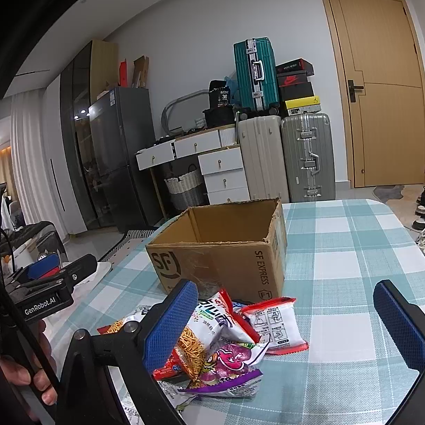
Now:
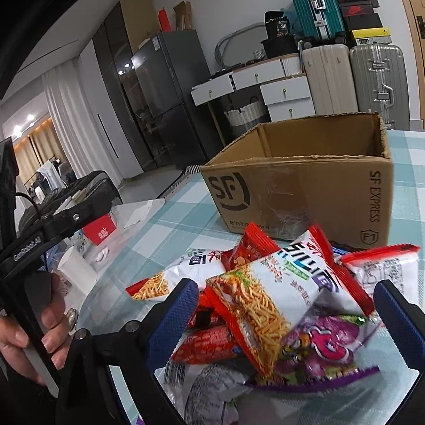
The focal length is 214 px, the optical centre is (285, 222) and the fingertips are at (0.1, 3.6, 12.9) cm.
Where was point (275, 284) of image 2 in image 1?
[194, 322]
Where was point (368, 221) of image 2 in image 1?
[261, 284]
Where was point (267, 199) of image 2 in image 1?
[192, 271]
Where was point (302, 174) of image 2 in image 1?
[213, 255]
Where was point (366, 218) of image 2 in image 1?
[259, 282]
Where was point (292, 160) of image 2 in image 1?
[206, 245]
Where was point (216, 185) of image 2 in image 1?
[157, 259]
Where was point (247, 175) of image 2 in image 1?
[178, 254]
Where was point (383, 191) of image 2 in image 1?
[266, 264]
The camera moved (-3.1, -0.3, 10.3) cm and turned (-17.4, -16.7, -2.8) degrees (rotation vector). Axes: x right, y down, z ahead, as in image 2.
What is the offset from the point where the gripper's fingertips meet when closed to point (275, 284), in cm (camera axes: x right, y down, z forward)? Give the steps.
Match in image 1: (194, 322)
Lens distortion: too large to triangulate
Depth ≈ 14.9 cm
Right of the camera = (x − centre x) × depth / focal length = (275 − 285) × 14.9 / 214 = -0.7 cm
Down from the camera = (y − centre y) × depth / focal length = (284 − 222) × 14.9 / 214 = 4.3 cm
Offset = (right, down, depth) − fingertips = (-0.7, 4.3, 14.9) − (0.1, 3.6, 12.9) = (-0.8, 0.7, 2.0) cm
Is that point where the fingertips would close? no
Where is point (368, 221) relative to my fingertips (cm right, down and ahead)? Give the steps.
Match in image 1: (261, 284)
Lens distortion: too large to triangulate
Depth ≈ 21.3 cm
Right of the camera ≈ 8.7 cm
Down from the camera ≈ -0.1 cm
Offset = (right, down, depth) − fingertips = (8.7, -0.1, 21.3) − (0.1, 3.6, 12.9) = (8.6, -3.7, 8.4) cm
Is that point where the fingertips would close? no
